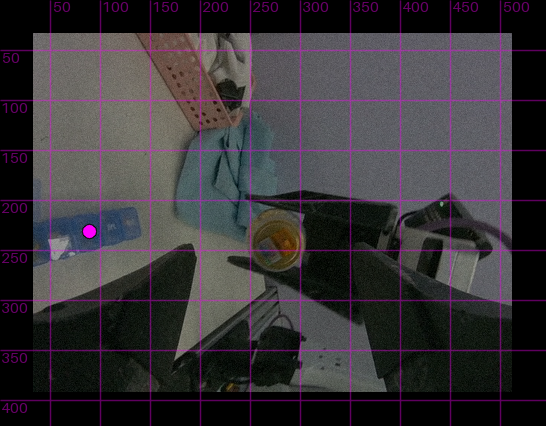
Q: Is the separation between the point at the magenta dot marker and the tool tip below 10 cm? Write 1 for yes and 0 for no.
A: 0
